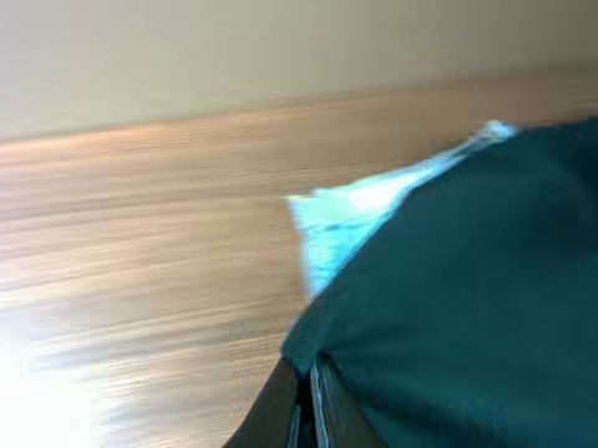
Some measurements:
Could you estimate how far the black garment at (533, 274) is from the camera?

28.8 cm

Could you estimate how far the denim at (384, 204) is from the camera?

33.1 cm

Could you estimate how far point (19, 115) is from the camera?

36.1 cm

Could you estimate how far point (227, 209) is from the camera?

33.9 cm

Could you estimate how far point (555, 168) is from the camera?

32.7 cm

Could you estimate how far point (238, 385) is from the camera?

25.8 cm

